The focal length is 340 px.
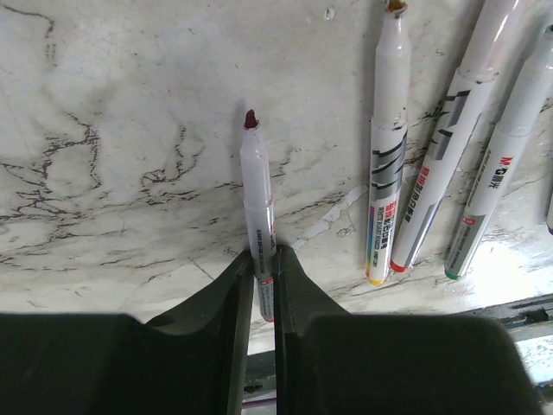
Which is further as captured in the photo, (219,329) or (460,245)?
(460,245)

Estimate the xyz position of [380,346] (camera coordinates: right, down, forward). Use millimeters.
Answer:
(10, 13, 32)

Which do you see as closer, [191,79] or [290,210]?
[191,79]

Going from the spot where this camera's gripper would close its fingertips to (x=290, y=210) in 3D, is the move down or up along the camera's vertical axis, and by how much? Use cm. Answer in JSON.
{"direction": "up", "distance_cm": 1.9}

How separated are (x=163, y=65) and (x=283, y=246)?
85mm

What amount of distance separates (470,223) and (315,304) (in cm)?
8.8

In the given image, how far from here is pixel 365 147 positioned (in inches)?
4.21

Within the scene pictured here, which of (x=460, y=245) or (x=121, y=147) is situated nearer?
(x=121, y=147)

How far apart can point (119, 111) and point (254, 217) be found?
0.177 feet

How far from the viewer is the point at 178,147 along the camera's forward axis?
3.81 inches

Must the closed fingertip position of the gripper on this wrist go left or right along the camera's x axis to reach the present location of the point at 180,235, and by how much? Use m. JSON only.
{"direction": "left", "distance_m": 0.031}

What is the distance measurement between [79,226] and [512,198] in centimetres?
17.0

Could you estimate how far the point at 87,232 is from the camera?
0.400 ft

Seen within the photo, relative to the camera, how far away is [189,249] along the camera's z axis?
13.9cm

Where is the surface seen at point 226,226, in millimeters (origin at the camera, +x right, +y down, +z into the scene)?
(-20, 5, 130)

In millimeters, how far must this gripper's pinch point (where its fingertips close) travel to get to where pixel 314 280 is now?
41

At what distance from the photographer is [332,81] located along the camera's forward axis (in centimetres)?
8.7

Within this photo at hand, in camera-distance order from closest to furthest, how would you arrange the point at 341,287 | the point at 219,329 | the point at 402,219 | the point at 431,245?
1. the point at 219,329
2. the point at 402,219
3. the point at 431,245
4. the point at 341,287

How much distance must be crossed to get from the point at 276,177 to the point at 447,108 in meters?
0.05

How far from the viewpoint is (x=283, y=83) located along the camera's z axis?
85 mm

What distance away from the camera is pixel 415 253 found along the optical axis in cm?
14.7

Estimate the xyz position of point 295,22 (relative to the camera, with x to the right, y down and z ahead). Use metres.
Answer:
(0.003, -0.042, 0.074)

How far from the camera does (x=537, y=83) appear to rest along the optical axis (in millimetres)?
88

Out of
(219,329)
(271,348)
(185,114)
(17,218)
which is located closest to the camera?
(219,329)

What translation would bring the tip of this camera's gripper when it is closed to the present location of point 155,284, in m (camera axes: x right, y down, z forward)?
(-0.051, 0.016, 0.010)

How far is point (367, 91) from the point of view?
0.09 metres
